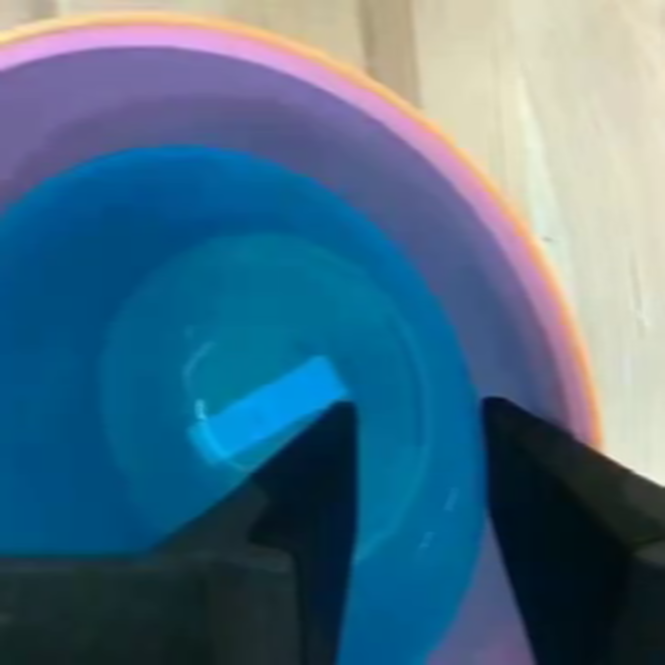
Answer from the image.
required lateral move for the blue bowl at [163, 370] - Left
